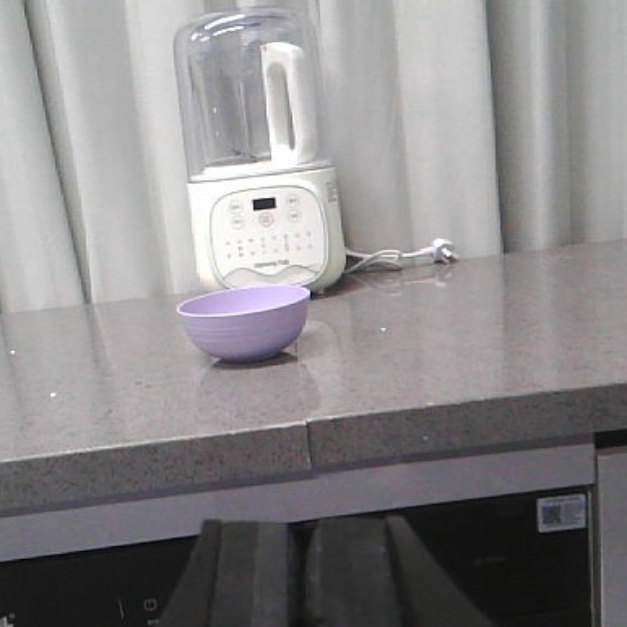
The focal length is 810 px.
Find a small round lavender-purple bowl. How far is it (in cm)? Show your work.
Location: (246, 324)
Opposite edges: (186, 330), (304, 319)
Size in pixels = √((304 − 186)² + (330 − 319)²) = 119 px
Actual size ≈ 11.3 cm
Distance = focal length × actual size / size in pixels = 810 × 11.3 / 119 = 76.9 cm
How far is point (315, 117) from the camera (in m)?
1.034
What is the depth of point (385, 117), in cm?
118.5
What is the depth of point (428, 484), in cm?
64.3
